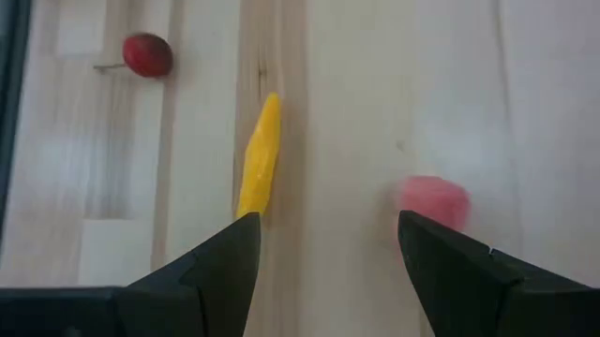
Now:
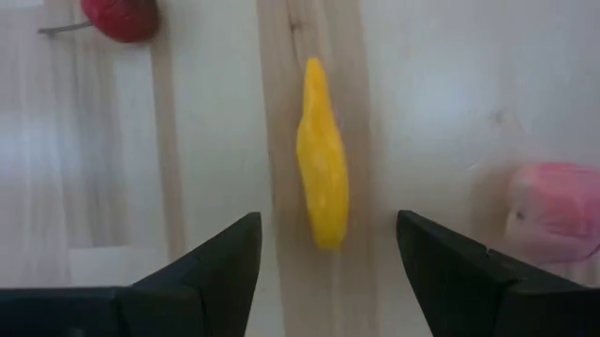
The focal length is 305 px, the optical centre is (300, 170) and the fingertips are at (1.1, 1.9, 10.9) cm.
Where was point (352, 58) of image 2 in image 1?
[298, 97]
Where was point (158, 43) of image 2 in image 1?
[170, 80]
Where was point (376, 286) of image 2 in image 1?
[300, 270]
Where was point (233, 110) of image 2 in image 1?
[213, 129]
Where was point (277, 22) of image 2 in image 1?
[250, 69]
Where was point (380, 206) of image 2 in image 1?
[308, 204]
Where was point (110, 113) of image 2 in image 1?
[130, 128]
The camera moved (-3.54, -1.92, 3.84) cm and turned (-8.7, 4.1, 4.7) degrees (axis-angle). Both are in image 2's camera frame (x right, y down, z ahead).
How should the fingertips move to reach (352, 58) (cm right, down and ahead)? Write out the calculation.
In image 1: (298, 97)
Lens distortion: small
Corrected for the turn = (298, 97) rotated by (8.7, -4.1, -4.7) degrees = (267, 47)
Parallax in x = 267 − 352 = -85 px
Pixels from centre = 267 − 300 = -33 px
Depth = (focal length × move right − pixels from centre × move ahead) ÷ parallax = (305 × (-3.54) − (-33) × 3.84) ÷ (-85) = (-1079.7 − (-126.72)) ÷ (-85) = -952.98 ÷ (-85) = 11.2 cm
Right of the camera = (x − centre x) × depth ÷ focal length = (352 − 300) × 11.2 ÷ 305 = 1.9 cm
Down from the camera = (y − centre y) × depth ÷ focal length = (58 − 170) × 11.2 ÷ 305 = -4.1 cm
From the fingertips = (right, down, depth) − fingertips = (1.9, -4.1, 11.2) − (1.1, 1.9, 10.9) = (0.8, -6.0, 0.3) cm
Would closing now pinch that exact spot? no
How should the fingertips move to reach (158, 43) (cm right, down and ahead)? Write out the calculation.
In image 1: (170, 80)
Lens distortion: small
Corrected for the turn = (170, 80) rotated by (8.7, -4.1, -4.7) degrees = (125, 36)
Parallax in x = 125 − 158 = -33 px
Pixels from centre = 125 − 300 = -175 px
Depth = (focal length × move right − pixels from centre × move ahead) ÷ parallax = (305 × (-3.54) − (-175) × 3.84) ÷ (-33) = (-1079.7 − (-672)) ÷ (-33) = -407.7 ÷ (-33) = 12.4 cm
Right of the camera = (x − centre x) × depth ÷ focal length = (158 − 300) × 12.4 ÷ 305 = -5.8 cm
Down from the camera = (y − centre y) × depth ÷ focal length = (43 − 170) × 12.4 ÷ 305 = -5.2 cm
From the fingertips = (right, down, depth) − fingertips = (-5.8, -5.2, 12.4) − (1.1, 1.9, 10.9) = (-6.9, -7.1, 1.5) cm
Would closing now pinch that exact spot? no
